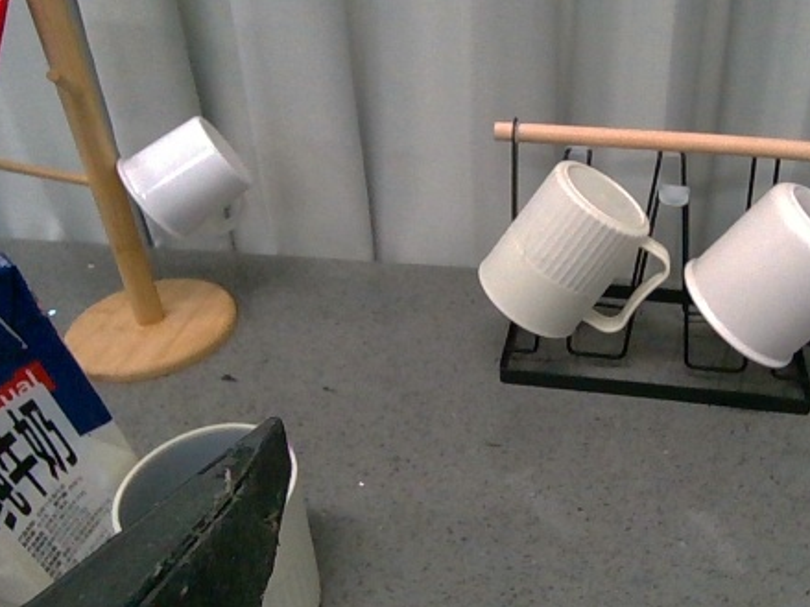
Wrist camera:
Question: How far from the tips of my gripper is the cup at [578, 235]?
(1) 19.8 cm
(2) 36.1 cm
Answer: 2

